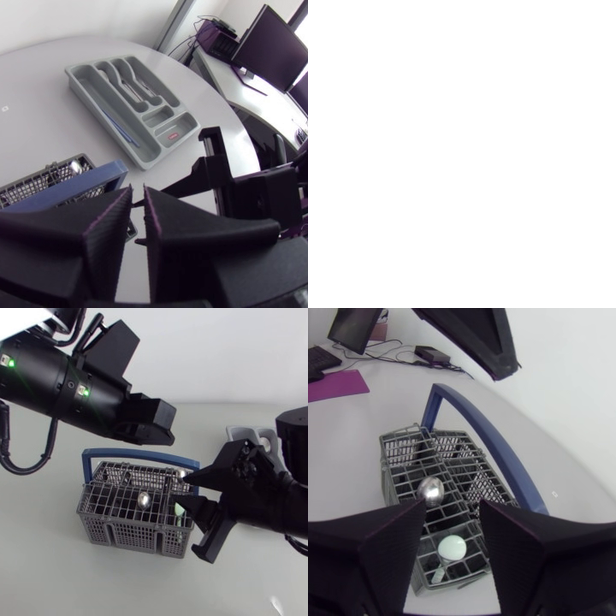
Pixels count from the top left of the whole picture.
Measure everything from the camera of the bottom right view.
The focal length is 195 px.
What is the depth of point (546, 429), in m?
0.738
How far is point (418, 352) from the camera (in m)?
1.072
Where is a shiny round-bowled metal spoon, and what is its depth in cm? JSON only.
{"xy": [431, 490], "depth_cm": 19.8}
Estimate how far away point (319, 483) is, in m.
0.303
